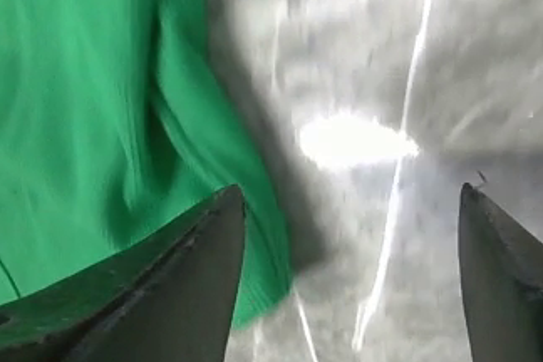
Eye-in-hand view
1. Compared with the jaws, is the green cloth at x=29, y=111 on the left or the right?
Left.
2. How much approach distance remains between the fingertips and the green cloth? In millimetres, please. A rough figure will do.
Approx. 65 millimeters.
